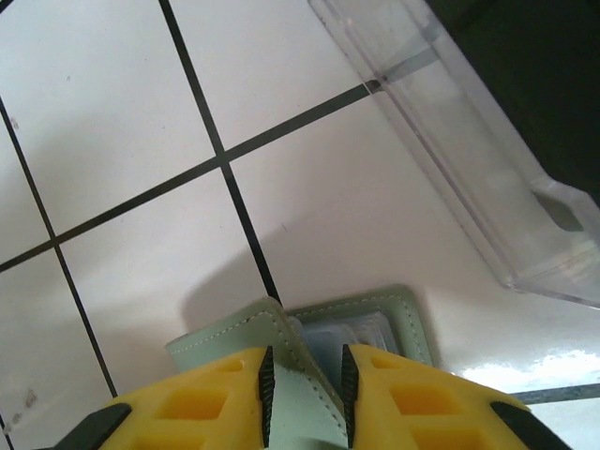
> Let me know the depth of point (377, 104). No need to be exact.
11 centimetres
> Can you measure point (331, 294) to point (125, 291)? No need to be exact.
9 centimetres
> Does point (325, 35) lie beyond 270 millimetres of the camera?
no
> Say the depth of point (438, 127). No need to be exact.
10 centimetres
